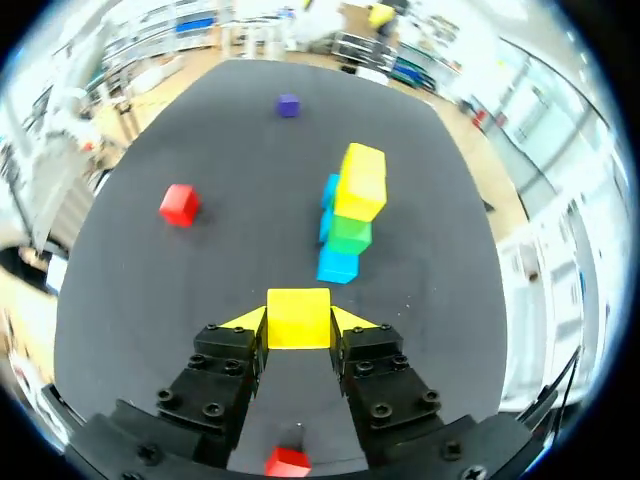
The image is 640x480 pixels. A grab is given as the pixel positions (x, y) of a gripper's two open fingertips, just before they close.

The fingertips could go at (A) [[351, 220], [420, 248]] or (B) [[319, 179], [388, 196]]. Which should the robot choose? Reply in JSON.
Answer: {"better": "B", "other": "finger_hits_object"}

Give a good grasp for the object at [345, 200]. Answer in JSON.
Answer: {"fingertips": [[322, 200], [381, 216]]}

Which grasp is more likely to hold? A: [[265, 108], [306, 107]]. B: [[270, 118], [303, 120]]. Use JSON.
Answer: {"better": "A", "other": "misses"}

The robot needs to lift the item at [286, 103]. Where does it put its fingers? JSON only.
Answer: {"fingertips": [[272, 108], [303, 110]]}

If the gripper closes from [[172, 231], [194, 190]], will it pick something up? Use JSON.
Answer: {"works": true}

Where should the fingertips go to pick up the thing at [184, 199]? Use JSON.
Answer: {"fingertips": [[159, 222], [205, 210]]}

